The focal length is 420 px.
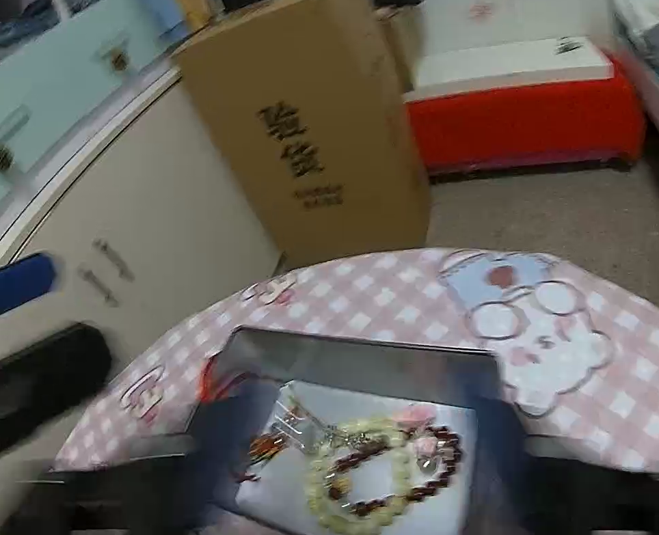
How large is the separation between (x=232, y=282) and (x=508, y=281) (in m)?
1.00

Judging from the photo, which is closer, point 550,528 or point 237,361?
point 550,528

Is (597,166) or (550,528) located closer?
(550,528)

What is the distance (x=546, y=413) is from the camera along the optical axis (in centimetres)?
19.3

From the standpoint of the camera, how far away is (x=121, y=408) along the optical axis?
1.038 feet

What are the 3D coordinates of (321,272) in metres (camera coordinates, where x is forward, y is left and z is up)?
(0.334, 0.006, -0.004)

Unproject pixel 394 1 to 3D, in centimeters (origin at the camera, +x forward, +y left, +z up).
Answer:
(109.4, -18.6, 81.0)

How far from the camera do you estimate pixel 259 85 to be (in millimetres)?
922

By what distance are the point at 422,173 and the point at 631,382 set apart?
1204 mm

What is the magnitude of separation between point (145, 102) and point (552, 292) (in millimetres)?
965

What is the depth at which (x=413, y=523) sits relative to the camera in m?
0.18

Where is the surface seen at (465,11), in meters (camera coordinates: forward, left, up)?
(1.243, -0.469, 0.907)

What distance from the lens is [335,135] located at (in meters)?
0.99

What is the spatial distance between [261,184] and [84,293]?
595mm

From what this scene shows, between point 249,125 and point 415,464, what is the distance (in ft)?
3.20

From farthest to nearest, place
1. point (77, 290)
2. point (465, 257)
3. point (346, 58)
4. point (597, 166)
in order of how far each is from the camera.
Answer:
point (597, 166)
point (346, 58)
point (77, 290)
point (465, 257)

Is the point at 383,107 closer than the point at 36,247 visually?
No

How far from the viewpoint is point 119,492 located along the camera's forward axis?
0.07 meters

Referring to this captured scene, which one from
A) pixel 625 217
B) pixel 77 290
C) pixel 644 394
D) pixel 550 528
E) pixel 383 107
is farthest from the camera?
pixel 625 217

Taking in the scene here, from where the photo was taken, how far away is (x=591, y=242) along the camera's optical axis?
3.472 ft

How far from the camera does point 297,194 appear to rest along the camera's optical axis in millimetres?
1161

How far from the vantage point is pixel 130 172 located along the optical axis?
0.85 m

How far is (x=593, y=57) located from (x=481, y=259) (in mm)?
1215
